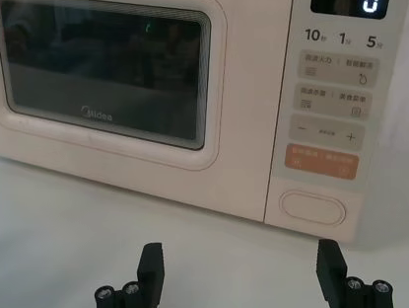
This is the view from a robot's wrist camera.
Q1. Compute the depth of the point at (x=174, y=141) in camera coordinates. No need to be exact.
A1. Depth: 0.37 m.

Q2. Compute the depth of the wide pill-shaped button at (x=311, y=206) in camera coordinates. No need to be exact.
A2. Depth: 0.34 m.

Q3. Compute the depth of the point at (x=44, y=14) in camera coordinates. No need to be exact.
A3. Depth: 0.35 m.

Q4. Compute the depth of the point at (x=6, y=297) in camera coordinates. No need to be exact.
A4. Depth: 0.30 m.

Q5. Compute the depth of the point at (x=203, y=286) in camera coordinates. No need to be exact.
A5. Depth: 0.31 m.

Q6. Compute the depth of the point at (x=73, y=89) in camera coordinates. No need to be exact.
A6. Depth: 0.38 m.

